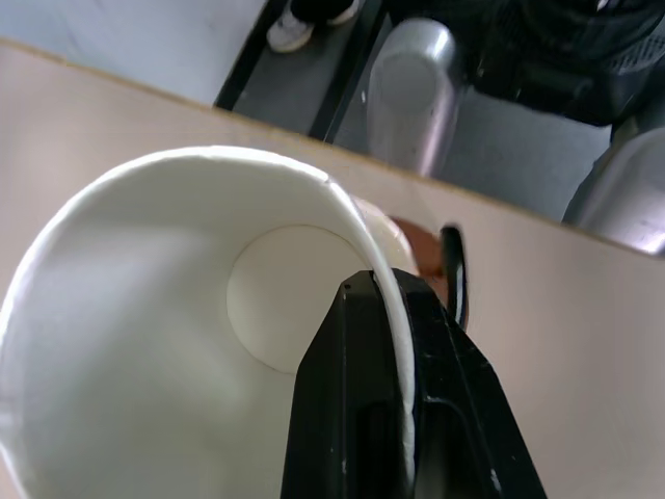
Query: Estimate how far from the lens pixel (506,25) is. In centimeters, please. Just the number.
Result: 32.0
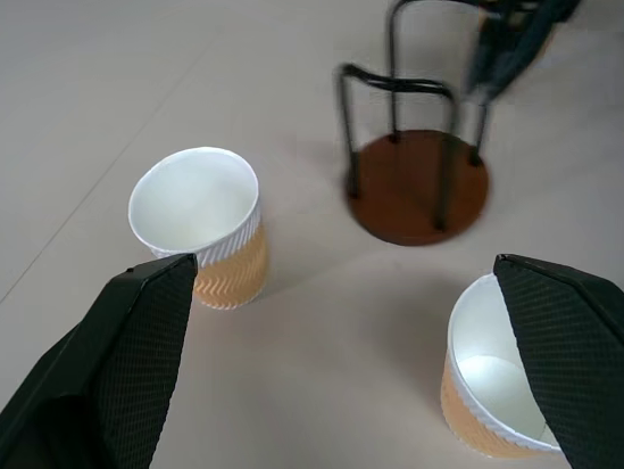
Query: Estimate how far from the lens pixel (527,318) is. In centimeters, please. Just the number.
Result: 9.2
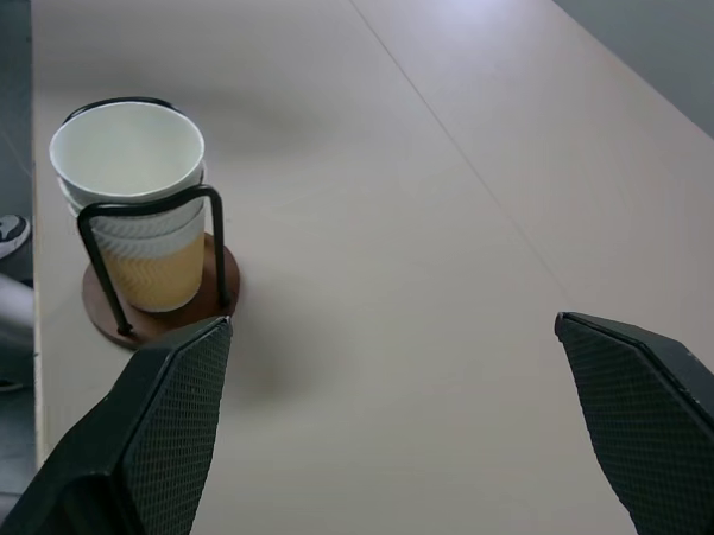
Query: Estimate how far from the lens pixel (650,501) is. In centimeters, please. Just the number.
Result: 7.4
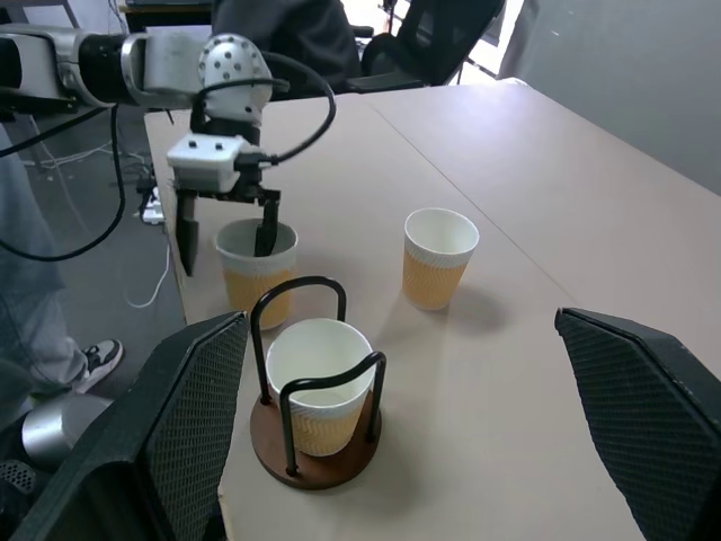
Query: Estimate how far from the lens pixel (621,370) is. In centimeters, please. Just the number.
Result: 8.0
